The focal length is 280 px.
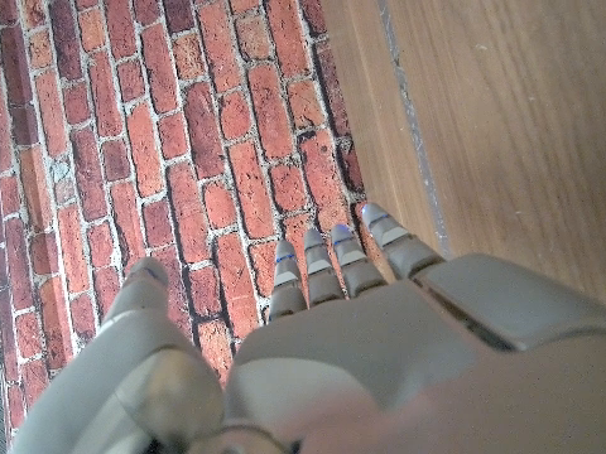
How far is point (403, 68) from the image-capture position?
263mm

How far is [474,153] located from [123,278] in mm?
603

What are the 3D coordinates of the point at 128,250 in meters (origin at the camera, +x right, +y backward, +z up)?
(-0.362, -0.540, -0.044)

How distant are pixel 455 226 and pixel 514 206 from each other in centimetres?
6.9

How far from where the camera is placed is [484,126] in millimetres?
175

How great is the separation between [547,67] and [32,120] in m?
0.870

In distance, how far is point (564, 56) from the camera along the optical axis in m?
0.122

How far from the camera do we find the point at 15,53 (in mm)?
598

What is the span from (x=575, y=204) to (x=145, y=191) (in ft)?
1.993

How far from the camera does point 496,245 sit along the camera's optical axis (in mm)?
188

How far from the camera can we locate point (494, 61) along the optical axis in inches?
6.20

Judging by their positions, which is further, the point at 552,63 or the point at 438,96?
the point at 438,96

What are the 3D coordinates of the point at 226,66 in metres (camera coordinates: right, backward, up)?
(-0.158, -0.562, 0.300)

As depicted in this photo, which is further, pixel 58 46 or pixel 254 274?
pixel 58 46

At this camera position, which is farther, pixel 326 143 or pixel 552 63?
pixel 326 143

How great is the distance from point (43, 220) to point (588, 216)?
81.7 centimetres

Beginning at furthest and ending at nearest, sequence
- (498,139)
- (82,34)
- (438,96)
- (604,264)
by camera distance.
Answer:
(82,34), (438,96), (498,139), (604,264)

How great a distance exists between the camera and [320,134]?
543 mm

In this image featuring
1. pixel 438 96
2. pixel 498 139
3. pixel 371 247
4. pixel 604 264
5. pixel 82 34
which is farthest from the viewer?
pixel 82 34

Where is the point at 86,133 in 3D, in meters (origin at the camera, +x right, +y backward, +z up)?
(-0.477, -0.569, 0.191)

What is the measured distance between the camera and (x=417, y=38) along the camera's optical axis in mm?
227

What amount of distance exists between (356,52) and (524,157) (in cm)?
30.4

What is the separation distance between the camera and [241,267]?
0.523m
